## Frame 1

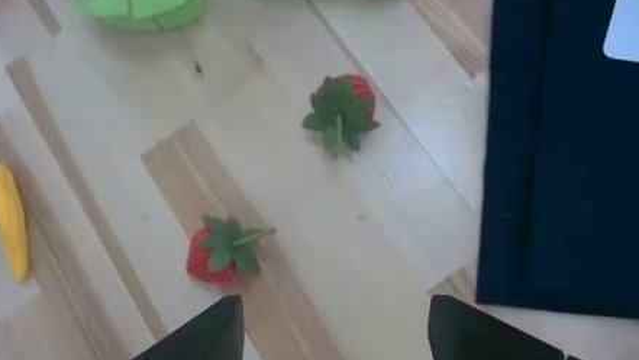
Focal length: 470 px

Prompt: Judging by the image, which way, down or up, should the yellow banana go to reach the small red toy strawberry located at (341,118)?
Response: up

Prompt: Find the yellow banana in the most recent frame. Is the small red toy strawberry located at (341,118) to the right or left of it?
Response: right

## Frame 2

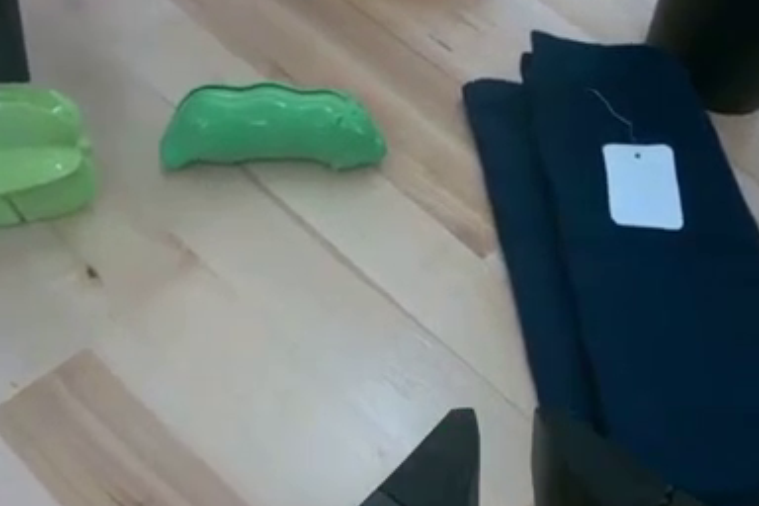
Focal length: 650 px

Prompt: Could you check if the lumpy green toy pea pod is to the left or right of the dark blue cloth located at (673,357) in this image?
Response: left

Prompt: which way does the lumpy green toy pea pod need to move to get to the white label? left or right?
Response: right

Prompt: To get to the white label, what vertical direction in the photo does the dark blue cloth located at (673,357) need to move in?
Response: up

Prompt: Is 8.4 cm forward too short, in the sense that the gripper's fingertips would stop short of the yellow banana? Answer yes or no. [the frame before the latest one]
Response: yes

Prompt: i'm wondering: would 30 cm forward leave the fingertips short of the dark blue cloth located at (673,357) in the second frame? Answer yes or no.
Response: no

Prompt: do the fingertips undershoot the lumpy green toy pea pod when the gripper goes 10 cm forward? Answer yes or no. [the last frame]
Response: yes

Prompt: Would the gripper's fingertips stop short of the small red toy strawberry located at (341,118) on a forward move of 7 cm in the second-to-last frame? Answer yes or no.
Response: yes

